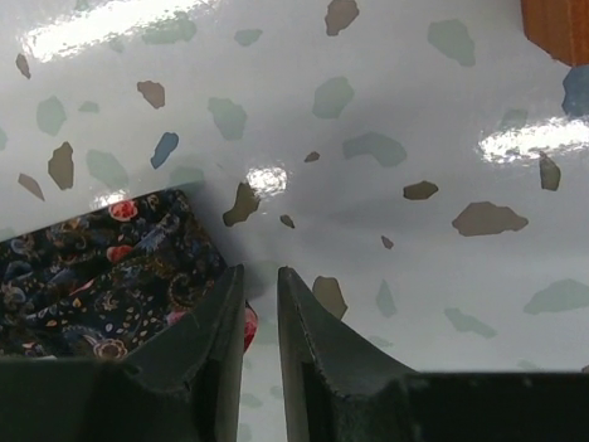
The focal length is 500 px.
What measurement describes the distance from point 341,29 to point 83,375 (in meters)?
0.131

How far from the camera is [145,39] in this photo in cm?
15.7

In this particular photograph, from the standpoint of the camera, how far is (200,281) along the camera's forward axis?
16.4cm

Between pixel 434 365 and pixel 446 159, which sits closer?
pixel 446 159

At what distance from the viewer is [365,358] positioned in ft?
0.264

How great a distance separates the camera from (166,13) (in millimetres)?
152

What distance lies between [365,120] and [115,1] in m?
0.088

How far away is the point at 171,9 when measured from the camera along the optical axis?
0.495 feet

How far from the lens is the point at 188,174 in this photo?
0.175m

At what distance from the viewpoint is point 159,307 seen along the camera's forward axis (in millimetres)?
156

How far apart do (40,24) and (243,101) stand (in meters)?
0.076

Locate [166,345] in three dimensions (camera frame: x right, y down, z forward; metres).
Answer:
(-0.022, 0.022, 0.085)

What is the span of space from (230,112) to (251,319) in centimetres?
8.0

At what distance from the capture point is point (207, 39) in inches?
6.01

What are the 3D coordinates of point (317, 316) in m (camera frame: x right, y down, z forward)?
(0.005, 0.020, 0.102)

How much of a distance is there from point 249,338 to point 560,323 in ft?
0.361

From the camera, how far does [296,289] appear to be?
0.122 metres

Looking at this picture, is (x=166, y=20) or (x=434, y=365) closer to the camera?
(x=166, y=20)

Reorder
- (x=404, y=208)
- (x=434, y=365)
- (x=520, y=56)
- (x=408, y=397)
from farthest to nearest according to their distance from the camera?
1. (x=434, y=365)
2. (x=404, y=208)
3. (x=520, y=56)
4. (x=408, y=397)

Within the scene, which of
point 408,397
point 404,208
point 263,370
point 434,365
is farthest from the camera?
point 263,370

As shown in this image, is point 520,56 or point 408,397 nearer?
point 408,397

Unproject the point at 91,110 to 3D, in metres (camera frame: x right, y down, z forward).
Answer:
(-0.073, -0.040, 0.173)

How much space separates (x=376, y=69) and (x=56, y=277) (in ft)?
0.493
